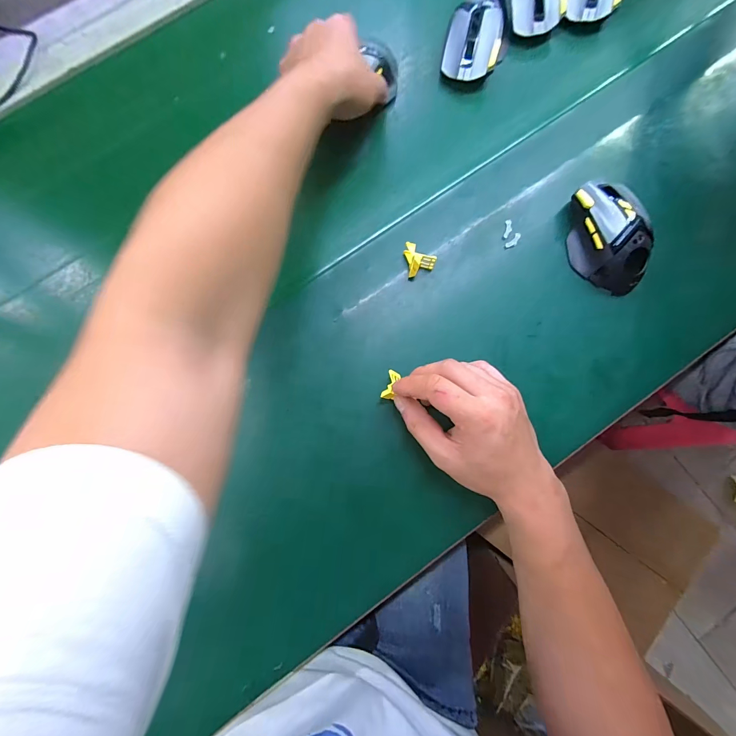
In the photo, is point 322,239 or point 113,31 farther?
point 113,31

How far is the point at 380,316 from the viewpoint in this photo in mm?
360

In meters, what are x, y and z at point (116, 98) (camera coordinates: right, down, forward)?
(-0.308, -0.329, 0.413)

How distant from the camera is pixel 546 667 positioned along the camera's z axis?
290mm

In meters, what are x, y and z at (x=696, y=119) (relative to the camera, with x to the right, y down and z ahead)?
(0.371, -0.281, 0.382)

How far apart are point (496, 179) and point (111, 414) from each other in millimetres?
407

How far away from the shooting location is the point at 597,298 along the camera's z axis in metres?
0.361

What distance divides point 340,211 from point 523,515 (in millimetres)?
358

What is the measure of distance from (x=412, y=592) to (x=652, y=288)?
0.451 m

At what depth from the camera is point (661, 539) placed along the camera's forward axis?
30.45 inches

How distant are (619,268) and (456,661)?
49.7 centimetres

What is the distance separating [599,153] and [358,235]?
0.280m

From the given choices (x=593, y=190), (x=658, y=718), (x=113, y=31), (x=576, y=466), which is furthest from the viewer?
(x=576, y=466)

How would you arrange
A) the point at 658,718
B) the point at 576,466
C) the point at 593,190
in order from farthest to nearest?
the point at 576,466 > the point at 593,190 > the point at 658,718

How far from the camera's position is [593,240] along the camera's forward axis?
1.130 feet

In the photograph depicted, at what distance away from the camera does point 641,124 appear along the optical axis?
0.384 metres

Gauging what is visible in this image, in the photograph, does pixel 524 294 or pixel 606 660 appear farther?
pixel 524 294

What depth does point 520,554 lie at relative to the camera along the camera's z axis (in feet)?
0.974

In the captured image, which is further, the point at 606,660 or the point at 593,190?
the point at 593,190

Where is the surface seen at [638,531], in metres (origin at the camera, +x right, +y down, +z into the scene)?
(0.638, 0.386, 0.797)

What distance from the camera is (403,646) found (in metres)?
0.400

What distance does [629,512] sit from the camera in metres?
0.809

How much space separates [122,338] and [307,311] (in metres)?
0.207
